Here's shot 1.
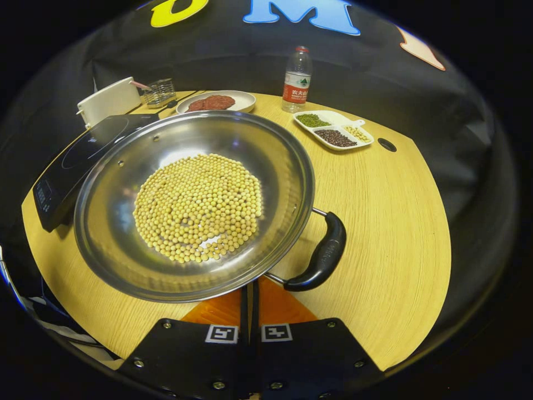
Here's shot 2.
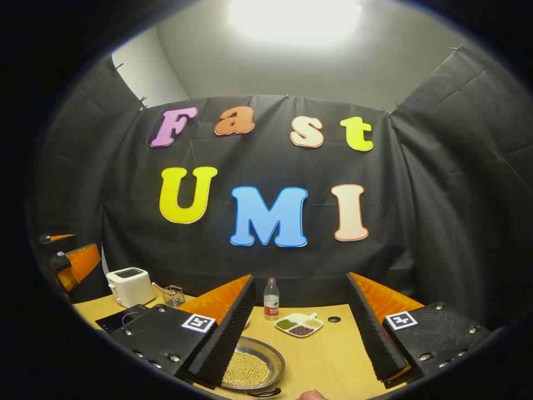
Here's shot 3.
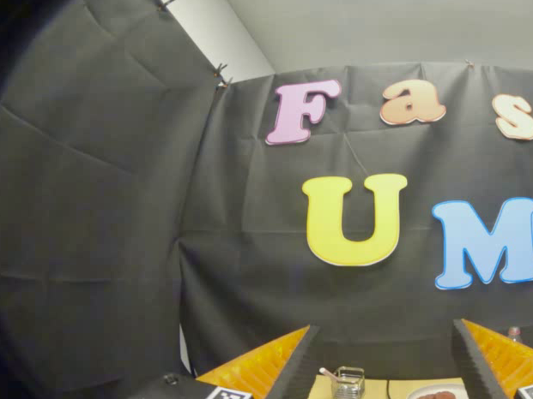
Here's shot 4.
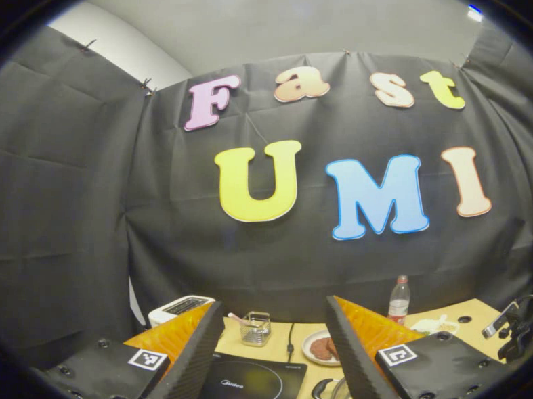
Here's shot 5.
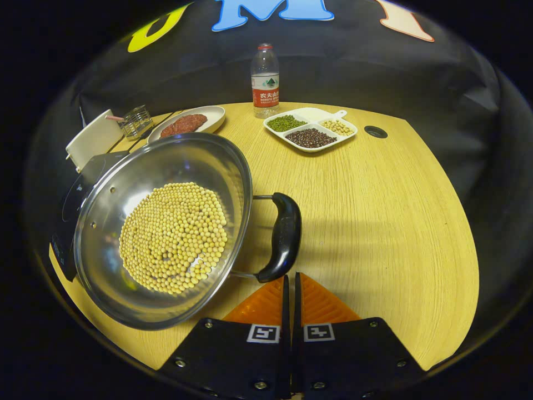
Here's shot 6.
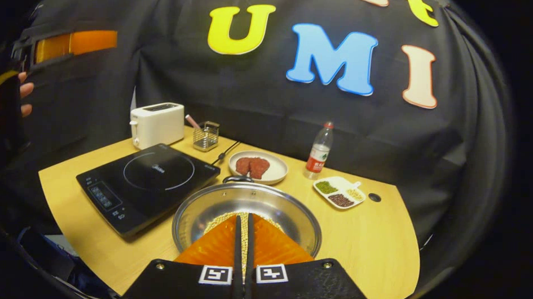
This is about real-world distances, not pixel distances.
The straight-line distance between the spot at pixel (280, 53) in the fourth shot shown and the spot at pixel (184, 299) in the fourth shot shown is 269.4 cm.
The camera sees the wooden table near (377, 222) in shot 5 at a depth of 19.0 cm.
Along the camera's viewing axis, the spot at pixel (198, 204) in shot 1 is 19.3 cm out.
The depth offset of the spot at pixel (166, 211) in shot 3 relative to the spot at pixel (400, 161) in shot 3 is 18.8 cm.
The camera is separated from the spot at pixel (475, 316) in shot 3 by 55.2 cm.
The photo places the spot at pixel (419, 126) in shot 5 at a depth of 34.9 cm.
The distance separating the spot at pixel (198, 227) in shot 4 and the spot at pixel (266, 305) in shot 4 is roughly 43.0 cm.
